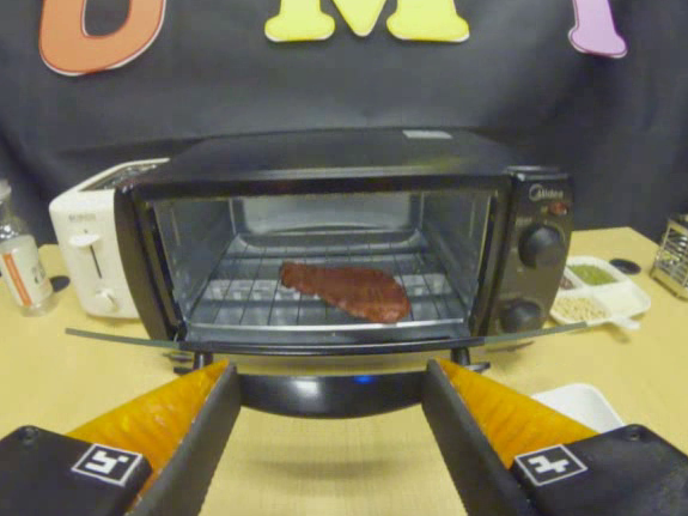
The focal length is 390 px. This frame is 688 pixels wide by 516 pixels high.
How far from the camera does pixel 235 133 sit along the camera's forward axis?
0.57 m

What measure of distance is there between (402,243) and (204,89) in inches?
16.41

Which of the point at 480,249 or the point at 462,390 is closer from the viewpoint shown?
the point at 462,390

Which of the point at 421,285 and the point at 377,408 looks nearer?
the point at 377,408

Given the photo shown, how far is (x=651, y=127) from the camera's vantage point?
1.985 ft

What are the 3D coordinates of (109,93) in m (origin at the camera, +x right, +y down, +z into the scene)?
(-0.400, -0.306, 0.504)

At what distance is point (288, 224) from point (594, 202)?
640mm

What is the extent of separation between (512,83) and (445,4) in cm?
20.0

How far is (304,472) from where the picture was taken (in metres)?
0.24

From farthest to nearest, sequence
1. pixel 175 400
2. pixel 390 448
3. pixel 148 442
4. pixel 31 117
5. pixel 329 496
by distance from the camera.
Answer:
pixel 31 117 > pixel 390 448 > pixel 329 496 > pixel 175 400 > pixel 148 442

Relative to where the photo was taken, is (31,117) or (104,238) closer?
(104,238)

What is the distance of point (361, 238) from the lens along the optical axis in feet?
1.60

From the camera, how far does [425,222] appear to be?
474 millimetres

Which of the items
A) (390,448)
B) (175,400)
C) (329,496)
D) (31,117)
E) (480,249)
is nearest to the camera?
(175,400)

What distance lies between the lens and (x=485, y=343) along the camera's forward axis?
0.31m

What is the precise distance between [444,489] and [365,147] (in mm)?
324

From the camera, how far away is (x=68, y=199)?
324mm

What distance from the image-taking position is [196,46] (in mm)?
495

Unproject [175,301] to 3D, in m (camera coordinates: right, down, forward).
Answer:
(-0.138, 0.043, 0.294)

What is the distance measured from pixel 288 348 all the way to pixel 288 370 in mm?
32

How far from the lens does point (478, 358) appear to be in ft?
1.13

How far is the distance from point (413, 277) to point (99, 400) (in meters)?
0.34

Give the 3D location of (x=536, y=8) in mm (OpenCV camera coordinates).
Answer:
(366, -513, 494)
